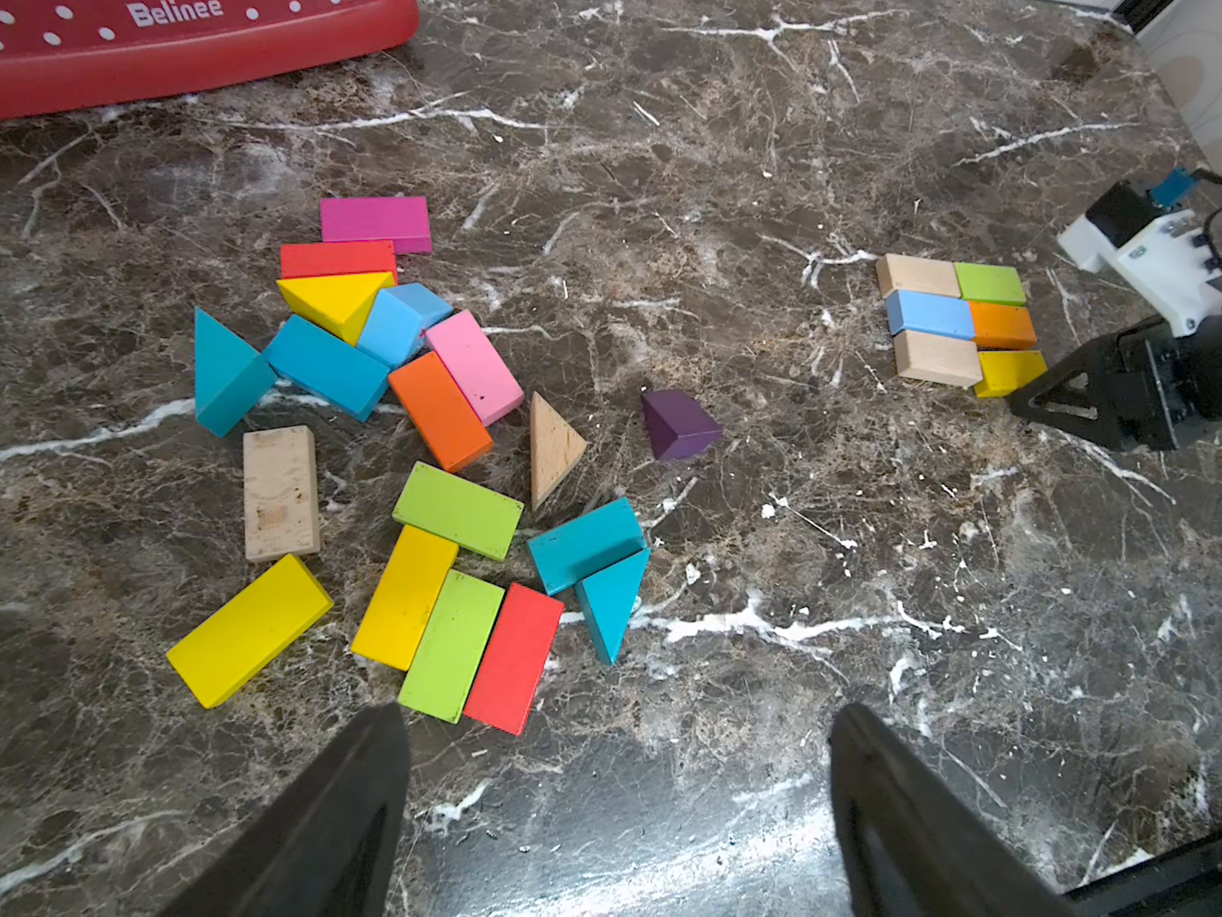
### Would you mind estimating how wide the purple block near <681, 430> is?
roughly 35 millimeters

